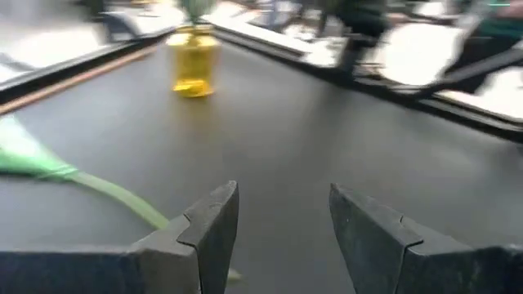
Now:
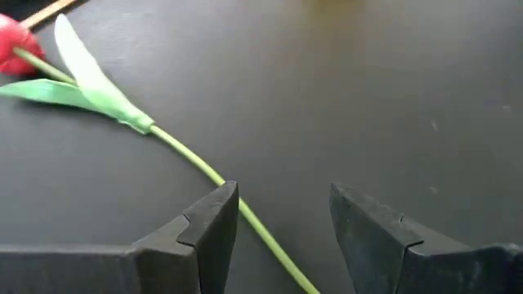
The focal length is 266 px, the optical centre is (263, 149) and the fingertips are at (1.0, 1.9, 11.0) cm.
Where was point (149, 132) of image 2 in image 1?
[67, 179]
